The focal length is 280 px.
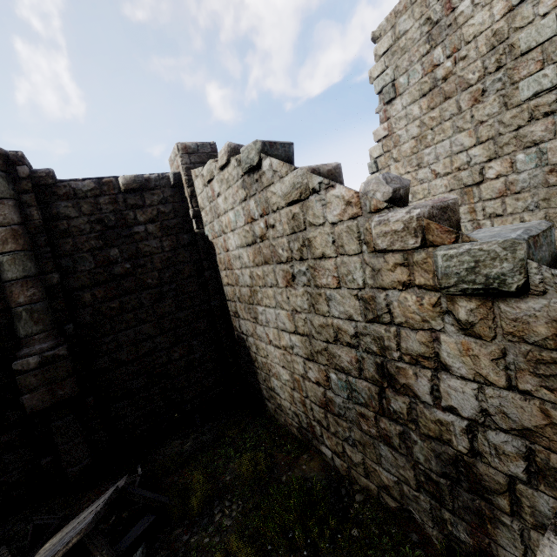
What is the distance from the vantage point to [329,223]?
4008mm

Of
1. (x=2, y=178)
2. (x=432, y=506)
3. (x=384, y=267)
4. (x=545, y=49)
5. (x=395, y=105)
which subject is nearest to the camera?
(x=384, y=267)

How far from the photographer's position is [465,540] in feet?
11.0

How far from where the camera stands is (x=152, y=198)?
27.6 ft

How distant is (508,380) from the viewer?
8.42ft

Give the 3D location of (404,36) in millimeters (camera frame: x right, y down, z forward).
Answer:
(3237, -6216, 7168)

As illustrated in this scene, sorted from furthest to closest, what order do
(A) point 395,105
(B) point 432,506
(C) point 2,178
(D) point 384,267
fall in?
(A) point 395,105 → (C) point 2,178 → (B) point 432,506 → (D) point 384,267

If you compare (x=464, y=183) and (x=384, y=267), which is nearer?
(x=384, y=267)

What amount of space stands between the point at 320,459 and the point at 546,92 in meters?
8.21

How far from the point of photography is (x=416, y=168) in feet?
25.6

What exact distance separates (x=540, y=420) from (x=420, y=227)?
2001 millimetres

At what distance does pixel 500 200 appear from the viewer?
614 centimetres

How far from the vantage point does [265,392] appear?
7.81 meters

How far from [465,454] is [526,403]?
41.5 inches

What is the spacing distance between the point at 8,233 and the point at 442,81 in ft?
35.1

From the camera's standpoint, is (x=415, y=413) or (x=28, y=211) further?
(x=28, y=211)

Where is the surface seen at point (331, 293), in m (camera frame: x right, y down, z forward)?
(0.82, 0.24, 4.33)

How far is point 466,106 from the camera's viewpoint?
6293 millimetres

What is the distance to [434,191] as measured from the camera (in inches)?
295

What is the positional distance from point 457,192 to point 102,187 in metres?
9.43

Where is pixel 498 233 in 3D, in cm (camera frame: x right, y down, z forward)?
(206, -42, 261)

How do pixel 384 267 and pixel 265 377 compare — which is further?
pixel 265 377

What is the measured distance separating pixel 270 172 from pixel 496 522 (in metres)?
5.49
